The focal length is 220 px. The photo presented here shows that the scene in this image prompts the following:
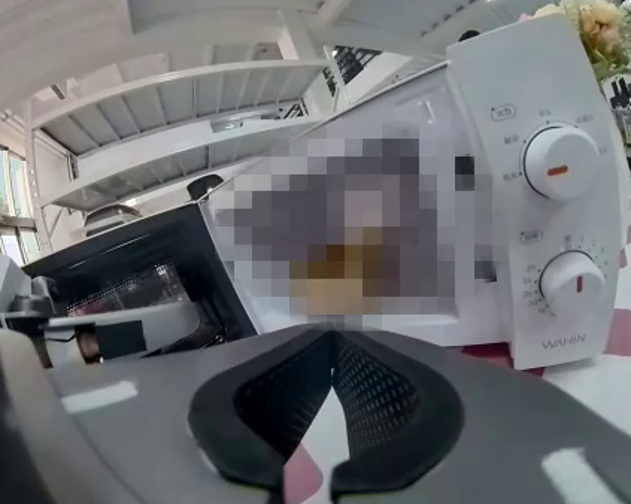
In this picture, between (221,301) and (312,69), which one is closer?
(221,301)

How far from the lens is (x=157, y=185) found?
140.5cm

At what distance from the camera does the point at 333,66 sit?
1.30m

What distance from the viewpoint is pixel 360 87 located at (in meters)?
3.74

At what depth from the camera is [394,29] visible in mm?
2150

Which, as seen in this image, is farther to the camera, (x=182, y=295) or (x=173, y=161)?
(x=173, y=161)

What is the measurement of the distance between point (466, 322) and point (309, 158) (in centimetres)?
20.8

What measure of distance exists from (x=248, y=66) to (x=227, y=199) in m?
1.33

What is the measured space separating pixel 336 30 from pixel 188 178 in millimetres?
2330

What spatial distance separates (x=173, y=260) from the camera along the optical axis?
11.46 inches

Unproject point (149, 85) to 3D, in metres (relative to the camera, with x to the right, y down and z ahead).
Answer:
(-0.920, -0.846, 0.873)

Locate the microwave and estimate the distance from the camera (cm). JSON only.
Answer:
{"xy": [518, 203], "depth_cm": 9.9}

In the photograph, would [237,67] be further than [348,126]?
Yes

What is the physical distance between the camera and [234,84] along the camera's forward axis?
1.21m

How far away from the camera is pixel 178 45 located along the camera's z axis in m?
1.28

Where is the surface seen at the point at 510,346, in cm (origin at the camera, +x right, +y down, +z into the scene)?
(16.1, 8.7, 14.8)

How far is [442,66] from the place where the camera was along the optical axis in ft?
0.34

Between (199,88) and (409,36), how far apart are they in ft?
11.20
